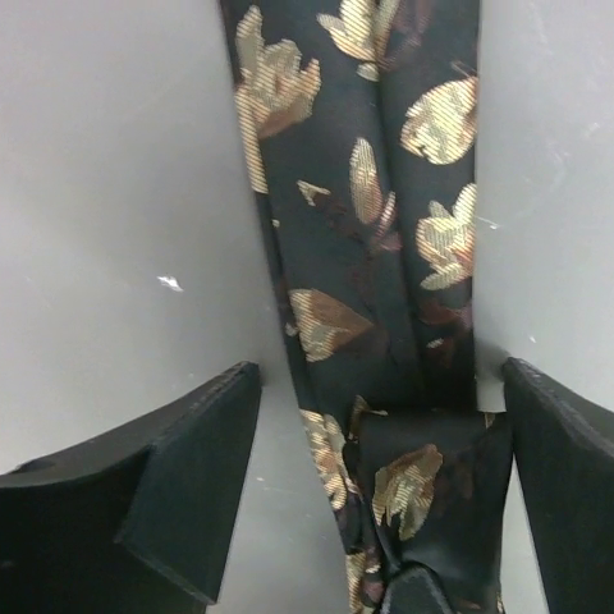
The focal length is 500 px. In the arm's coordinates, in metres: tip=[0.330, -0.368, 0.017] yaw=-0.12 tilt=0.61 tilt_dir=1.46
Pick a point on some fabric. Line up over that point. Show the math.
Fabric: at (357, 90)
Going straight down, the gripper lands at: (379, 372)
Offset right in the image ≈ -0.004 m
Offset up in the image ≈ 0.076 m
Image right, in the arm's axes = (cos(yaw), sin(yaw)) = (cos(-0.12), sin(-0.12)) = (0.993, -0.120)
Image up, in the arm's axes = (-sin(yaw), cos(yaw)) = (0.120, 0.993)
Move = offset right × image right + offset up × image up = -0.004 × (0.993, -0.120) + 0.076 × (0.120, 0.993) = (0.005, 0.076) m
Goal = tip + move = (0.330, -0.368) + (0.005, 0.076) = (0.335, -0.292) m
Length of the move = √(0.005² + 0.076²) = 0.076 m
Already lined up (within 0.02 m)? 0.076 ≥ 0.02, so no
